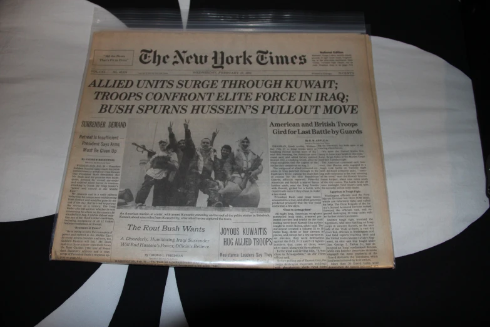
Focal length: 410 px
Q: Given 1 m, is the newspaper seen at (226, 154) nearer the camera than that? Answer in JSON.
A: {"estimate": true}
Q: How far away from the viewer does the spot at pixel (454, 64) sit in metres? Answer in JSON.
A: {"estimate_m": 0.500}
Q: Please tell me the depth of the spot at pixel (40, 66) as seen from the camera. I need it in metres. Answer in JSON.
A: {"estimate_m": 0.489}
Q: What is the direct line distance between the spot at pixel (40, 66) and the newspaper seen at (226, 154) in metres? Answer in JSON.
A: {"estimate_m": 0.247}
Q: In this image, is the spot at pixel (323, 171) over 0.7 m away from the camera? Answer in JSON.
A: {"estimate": false}
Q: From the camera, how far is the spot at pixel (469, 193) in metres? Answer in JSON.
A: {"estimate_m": 0.453}
